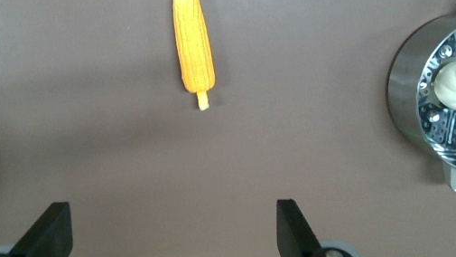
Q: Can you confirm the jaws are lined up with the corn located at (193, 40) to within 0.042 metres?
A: no
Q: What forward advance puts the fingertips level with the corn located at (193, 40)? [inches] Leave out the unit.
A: 14.4
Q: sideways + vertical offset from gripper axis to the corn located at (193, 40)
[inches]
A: right 0.3, then up 2.9
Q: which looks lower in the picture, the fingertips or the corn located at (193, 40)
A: the fingertips
